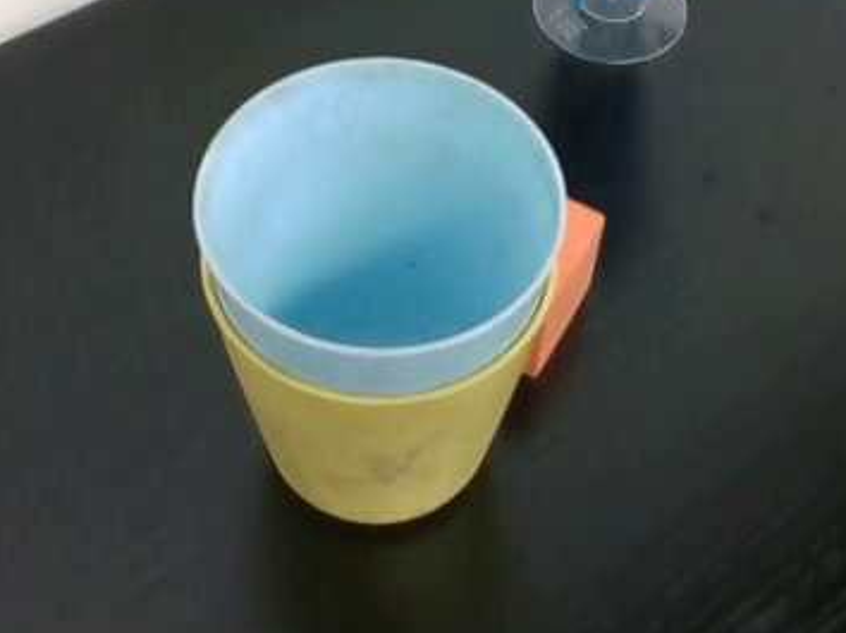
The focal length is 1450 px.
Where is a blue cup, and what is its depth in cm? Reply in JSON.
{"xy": [383, 199], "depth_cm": 34.2}
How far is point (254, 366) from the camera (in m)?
0.298
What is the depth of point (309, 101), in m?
0.311
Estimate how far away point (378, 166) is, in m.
0.332
